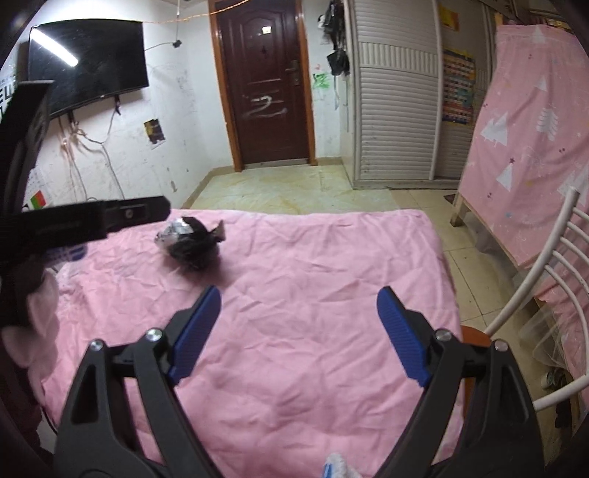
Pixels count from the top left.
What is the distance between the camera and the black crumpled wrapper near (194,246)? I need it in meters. Around 0.21 m.
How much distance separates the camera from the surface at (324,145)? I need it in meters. Close to 2.26 m.
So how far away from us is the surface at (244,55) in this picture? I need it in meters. The camera is 1.68 m from the surface at (244,55).
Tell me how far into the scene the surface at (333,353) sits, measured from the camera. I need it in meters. Estimated at 0.15 m.
